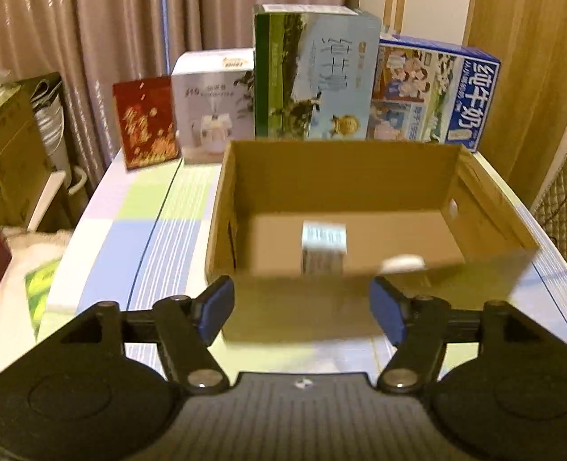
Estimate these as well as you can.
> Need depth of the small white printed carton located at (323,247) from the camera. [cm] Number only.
28.6
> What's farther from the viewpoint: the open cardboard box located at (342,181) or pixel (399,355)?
open cardboard box located at (342,181)
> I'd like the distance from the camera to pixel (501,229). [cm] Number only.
34.4
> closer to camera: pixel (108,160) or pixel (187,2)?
pixel (187,2)
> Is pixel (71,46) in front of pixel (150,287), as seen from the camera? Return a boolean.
False
